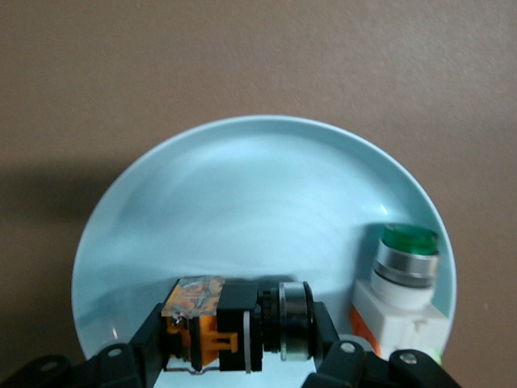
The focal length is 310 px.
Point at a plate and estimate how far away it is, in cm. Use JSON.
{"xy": [252, 197], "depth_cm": 15.5}
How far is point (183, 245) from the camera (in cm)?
15.8
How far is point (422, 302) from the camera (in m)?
0.141
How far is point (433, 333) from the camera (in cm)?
13.8
